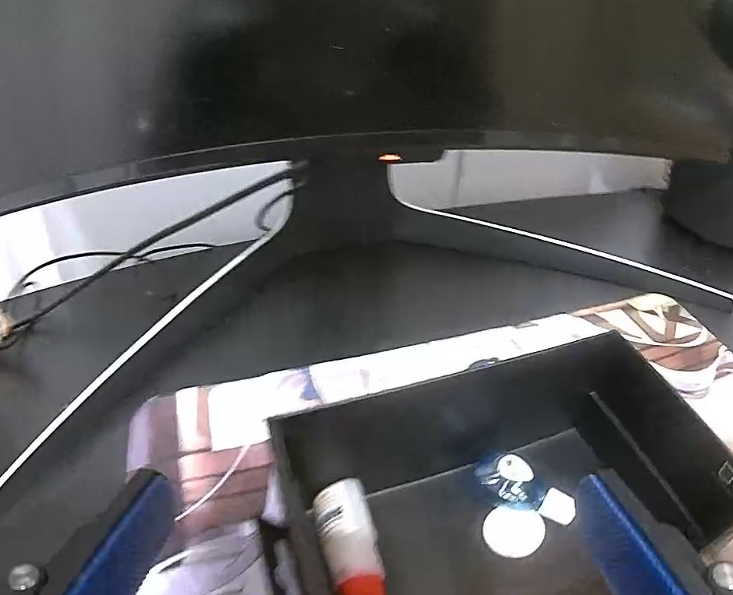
Estimate the real-world distance between pixel (428, 429) and the small blue bottle at pixel (504, 479).
[A] 69 mm [B] 159 mm [C] 105 mm [D] 45 mm
Answer:
D
Kindly provide the distance between the curved monitor at pixel (301, 11) and the white disc at pixel (512, 532).
[A] 428 mm [B] 683 mm [C] 1090 mm [D] 268 mm
Answer:
D
depth of the white disc at pixel (512, 532)
[A] 54 mm [B] 392 mm [C] 203 mm [D] 105 mm
Answer:
C
What's the depth of the curved monitor at pixel (301, 11) in this frame?
[A] 115 mm [B] 196 mm
Answer:
B
between the black open box at pixel (677, 439) and pixel (518, 191) which is further from camera
[A] the black open box at pixel (677, 439) [B] pixel (518, 191)
Answer:
B
What's the as-the-crow-flies distance from pixel (518, 191) to the black open box at pixel (677, 439)?
[A] 261 mm [B] 97 mm [C] 159 mm [D] 429 mm
Answer:
D
In terms of distance from the camera, by what margin does pixel (578, 417) exceed pixel (273, 31)?
[A] 91 mm [B] 52 mm
Answer:
B
How far into the scene is the small blue bottle at pixel (504, 479), counting from the camera?
[A] 210 mm [B] 99 mm [C] 445 mm
Answer:
A
